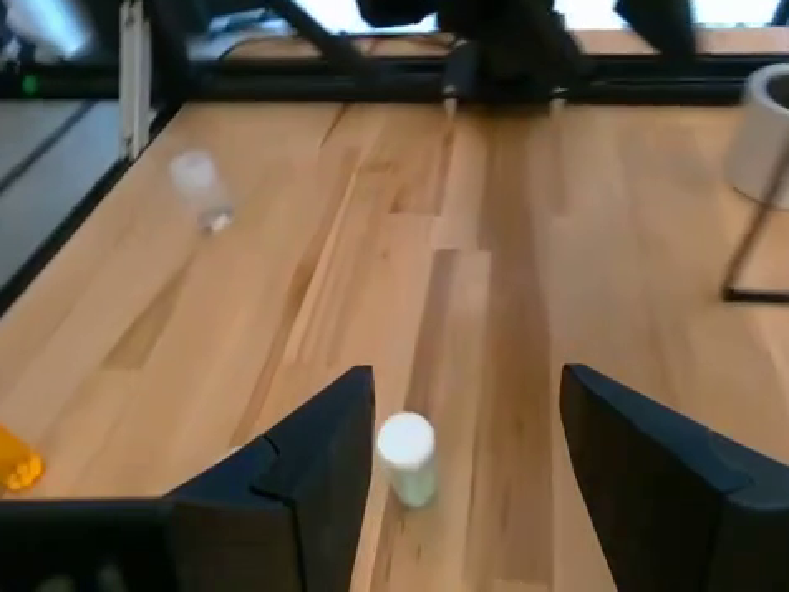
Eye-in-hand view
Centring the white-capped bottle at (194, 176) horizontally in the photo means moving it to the right.
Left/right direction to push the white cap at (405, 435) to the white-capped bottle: left.
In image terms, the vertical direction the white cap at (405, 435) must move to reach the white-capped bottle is up.
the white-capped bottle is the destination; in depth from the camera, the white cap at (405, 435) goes farther
